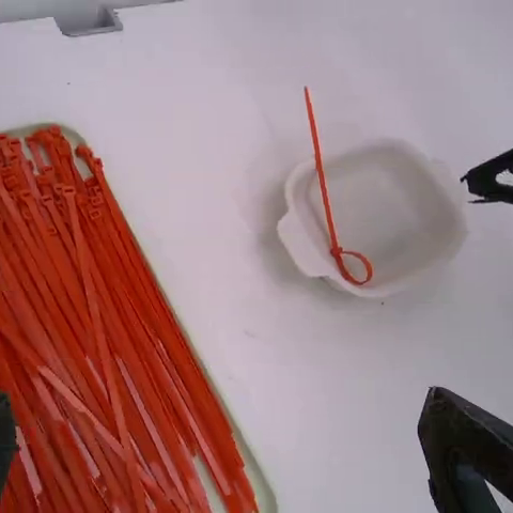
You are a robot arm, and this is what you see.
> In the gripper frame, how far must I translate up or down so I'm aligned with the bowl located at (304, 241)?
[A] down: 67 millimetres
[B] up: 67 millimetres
[A]
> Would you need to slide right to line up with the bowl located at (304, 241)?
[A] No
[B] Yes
[B]
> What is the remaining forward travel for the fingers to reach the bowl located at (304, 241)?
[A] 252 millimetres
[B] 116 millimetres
[A]
